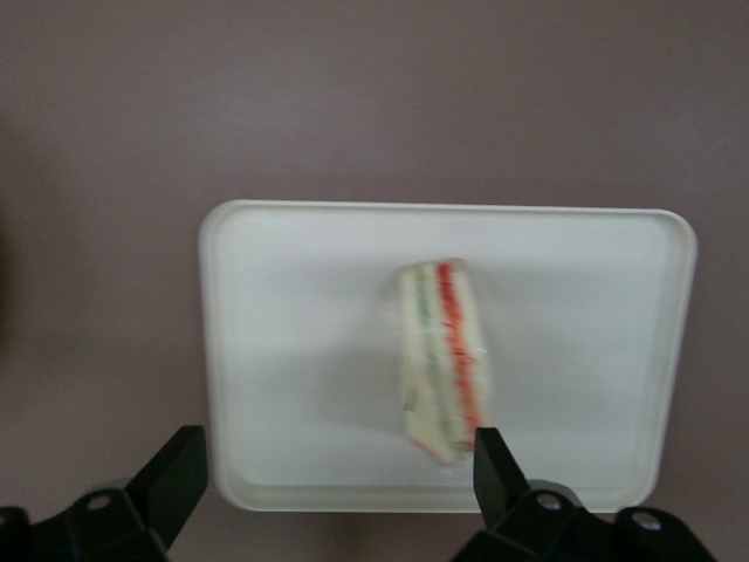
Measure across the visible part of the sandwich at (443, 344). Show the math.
Real span ~ 14.7 cm
Endpoints: (438, 261), (451, 464)
Span in pixels = sqrt((451 - 438)**2 + (464 - 261)**2) = 203 px
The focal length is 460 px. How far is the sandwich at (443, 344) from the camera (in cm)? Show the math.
Distance from the camera = focal length * real span / span in pixels = 460 * 14.7 / 203 = 33.3 cm
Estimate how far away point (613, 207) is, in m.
0.349
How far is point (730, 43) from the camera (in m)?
0.325
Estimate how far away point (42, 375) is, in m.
0.374
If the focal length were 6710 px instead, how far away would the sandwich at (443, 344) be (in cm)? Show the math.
Distance from the camera = focal length * real span / span in pixels = 6710 * 14.7 / 203 = 485.9 cm
